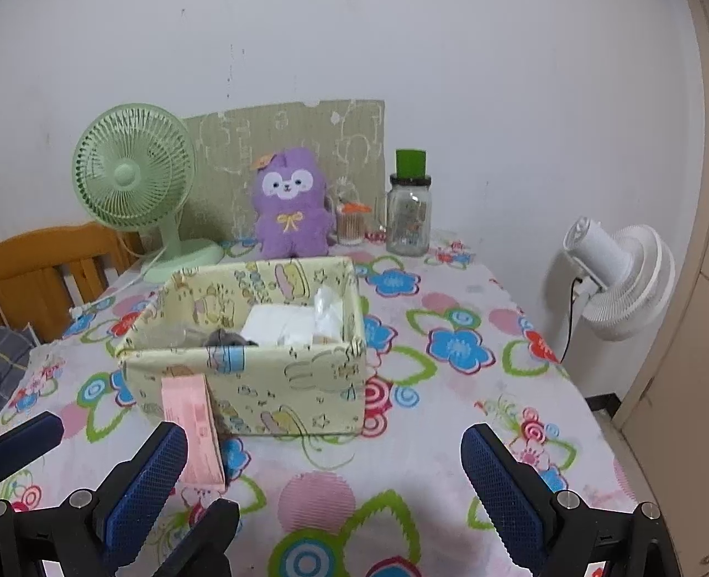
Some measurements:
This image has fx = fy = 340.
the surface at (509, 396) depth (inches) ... 11.9
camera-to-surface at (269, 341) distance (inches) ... 11.4
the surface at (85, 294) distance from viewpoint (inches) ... 27.1
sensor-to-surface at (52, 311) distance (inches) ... 27.4
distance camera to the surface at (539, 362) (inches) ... 13.7
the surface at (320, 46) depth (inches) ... 21.0
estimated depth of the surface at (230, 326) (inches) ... 14.5
